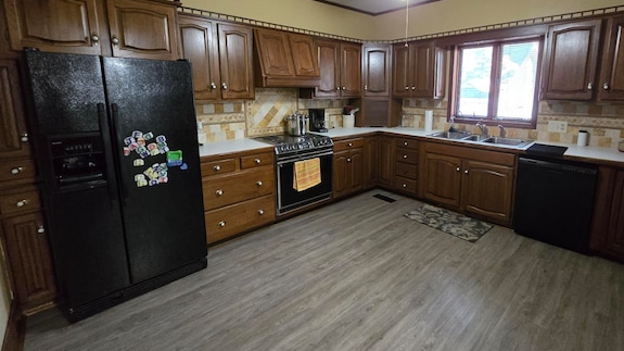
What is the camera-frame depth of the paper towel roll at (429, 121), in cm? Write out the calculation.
Edges: (429, 109), (428, 132)
Real size across the view ~ 32.2 cm
Size in pixels = sqrt((429 - 428)**2 + (132 - 109)**2) = 23 px
Focal length ~ 290 px
Distance = focal length * real size / size in pixels = 290 * 32.2 / 23 = 406.0 cm
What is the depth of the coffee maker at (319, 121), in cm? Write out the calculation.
Edges: (317, 108), (317, 132)
Real size across the view ~ 33.3 cm
Size in pixels = 132 - 108 = 24 px
Distance = focal length * real size / size in pixels = 290 * 33.3 / 24 = 402.4 cm
